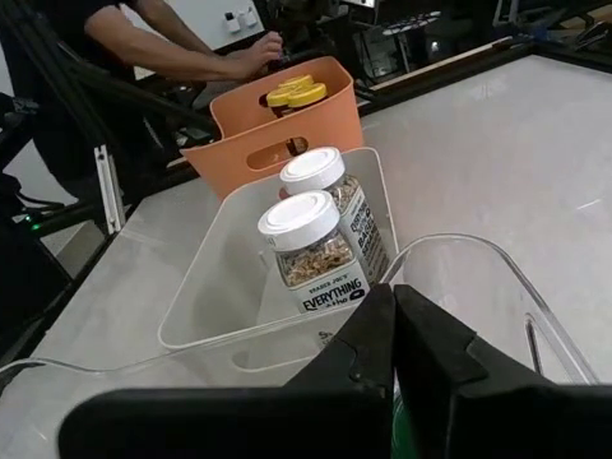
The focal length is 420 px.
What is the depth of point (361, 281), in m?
0.23
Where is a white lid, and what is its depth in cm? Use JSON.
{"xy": [300, 221], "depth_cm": 20.6}
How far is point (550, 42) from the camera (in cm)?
63.4
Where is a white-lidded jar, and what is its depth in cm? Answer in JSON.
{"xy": [319, 265], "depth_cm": 21.9}
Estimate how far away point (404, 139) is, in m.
0.53
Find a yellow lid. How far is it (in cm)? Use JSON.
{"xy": [300, 94], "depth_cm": 49.6}
